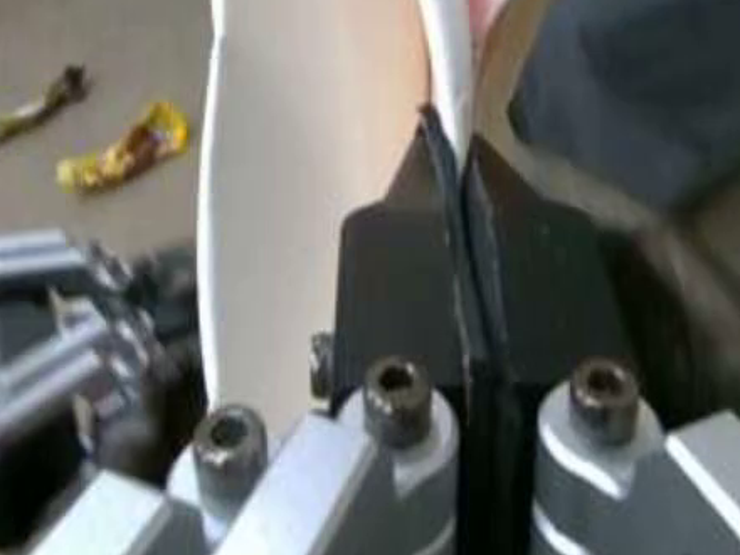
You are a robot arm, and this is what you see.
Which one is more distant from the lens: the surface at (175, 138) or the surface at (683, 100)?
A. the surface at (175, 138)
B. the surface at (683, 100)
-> A
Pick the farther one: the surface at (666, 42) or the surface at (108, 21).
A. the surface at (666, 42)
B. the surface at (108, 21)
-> B
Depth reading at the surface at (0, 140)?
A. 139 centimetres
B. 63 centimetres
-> A
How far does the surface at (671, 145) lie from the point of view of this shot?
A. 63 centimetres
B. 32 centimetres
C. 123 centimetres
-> A
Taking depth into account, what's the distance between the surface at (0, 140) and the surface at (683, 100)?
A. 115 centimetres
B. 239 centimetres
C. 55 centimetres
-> A
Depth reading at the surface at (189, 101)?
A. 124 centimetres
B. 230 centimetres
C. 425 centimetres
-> A
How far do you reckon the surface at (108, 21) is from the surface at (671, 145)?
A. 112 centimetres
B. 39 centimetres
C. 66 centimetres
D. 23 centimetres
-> A
